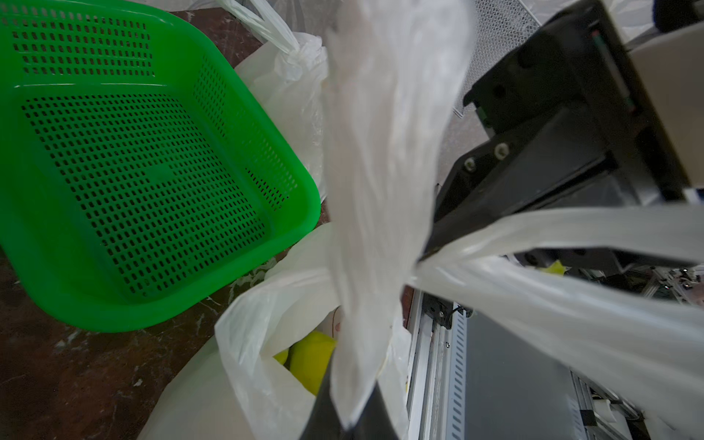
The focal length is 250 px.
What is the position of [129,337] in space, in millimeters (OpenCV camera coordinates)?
(-223, 112, 248)

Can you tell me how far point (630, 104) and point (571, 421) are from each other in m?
0.771

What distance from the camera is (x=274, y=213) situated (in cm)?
38.8

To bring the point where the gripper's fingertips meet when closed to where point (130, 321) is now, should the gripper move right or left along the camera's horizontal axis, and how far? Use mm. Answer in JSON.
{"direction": "left", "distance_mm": 165}

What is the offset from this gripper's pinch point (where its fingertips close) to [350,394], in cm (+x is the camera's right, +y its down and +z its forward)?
(0.0, -0.5, -2.7)

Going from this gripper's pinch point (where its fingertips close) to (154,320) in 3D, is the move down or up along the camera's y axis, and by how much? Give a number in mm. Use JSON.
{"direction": "down", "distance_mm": 24}

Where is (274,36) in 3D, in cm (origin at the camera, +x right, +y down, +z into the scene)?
(-9.5, -21.5, 31.0)

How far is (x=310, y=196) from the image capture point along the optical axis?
0.343 m

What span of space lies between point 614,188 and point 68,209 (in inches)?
17.15

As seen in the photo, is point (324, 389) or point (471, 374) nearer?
point (324, 389)

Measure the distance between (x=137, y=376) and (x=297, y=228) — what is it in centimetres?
20.4

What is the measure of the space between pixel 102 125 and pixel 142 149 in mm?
52

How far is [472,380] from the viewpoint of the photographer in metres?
0.458

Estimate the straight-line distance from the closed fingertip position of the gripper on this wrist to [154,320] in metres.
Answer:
0.184

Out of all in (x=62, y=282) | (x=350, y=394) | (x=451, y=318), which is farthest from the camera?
(x=451, y=318)

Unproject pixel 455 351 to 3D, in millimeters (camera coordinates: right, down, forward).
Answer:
(200, 237, 470)

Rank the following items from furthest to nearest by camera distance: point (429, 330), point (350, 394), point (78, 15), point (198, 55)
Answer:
point (429, 330) → point (198, 55) → point (78, 15) → point (350, 394)

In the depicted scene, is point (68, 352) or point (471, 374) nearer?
point (68, 352)

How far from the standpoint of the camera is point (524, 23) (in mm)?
463

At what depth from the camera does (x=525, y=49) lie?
0.093 metres

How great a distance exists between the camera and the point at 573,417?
0.565m

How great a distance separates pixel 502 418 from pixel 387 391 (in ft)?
1.497

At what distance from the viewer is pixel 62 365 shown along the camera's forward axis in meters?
0.218

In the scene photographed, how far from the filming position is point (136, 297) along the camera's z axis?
263 millimetres

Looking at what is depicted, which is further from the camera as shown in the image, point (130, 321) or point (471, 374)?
point (471, 374)

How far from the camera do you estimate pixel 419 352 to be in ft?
1.397
